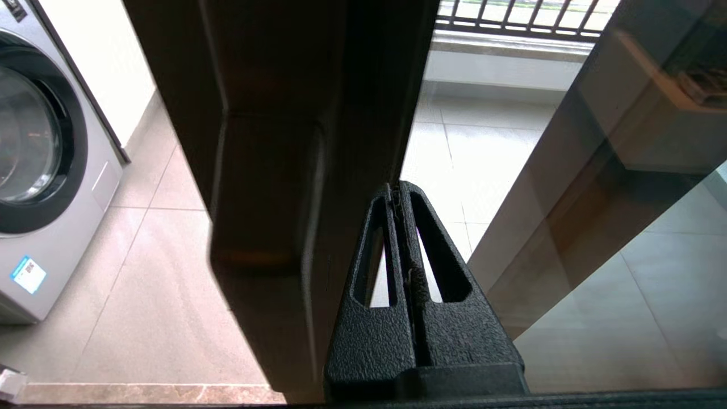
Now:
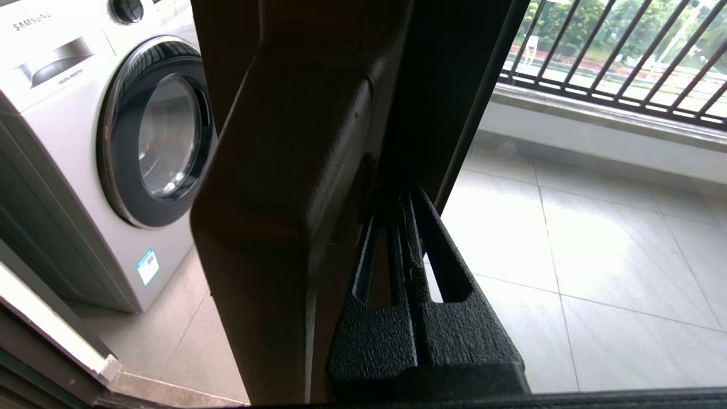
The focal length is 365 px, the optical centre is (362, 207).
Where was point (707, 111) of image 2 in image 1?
[586, 26]
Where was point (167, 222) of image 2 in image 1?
[39, 226]
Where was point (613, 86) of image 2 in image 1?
[500, 10]
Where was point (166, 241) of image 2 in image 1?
[44, 245]
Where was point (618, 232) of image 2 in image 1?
[518, 155]
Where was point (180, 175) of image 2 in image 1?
[46, 175]
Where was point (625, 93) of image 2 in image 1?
[510, 18]
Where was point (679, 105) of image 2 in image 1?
[560, 24]
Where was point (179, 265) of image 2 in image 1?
[77, 267]
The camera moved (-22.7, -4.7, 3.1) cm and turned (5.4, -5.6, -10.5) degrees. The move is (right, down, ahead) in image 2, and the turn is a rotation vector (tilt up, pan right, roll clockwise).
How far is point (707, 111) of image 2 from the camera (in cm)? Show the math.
In image 1: (586, 26)
Lens distortion: too large to triangulate
Depth by eye ≈ 176.3 cm
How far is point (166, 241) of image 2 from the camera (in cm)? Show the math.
In image 1: (44, 245)
Lens distortion: small
Corrected for the turn = (44, 245) rotated by (-5.4, 5.6, 10.5) degrees = (96, 224)
Shift in x = 96 - 166 = -70 px
Pixels from centre = 96 - 362 = -266 px
Depth = (focal length * move right - pixels from centre * move ahead) / shift = (365 * (-22.7) - (-266) * 3.1) / (-70) = (-8285.5 - (-824.6)) / (-70) = -7460.9 / (-70) = 106.6 cm
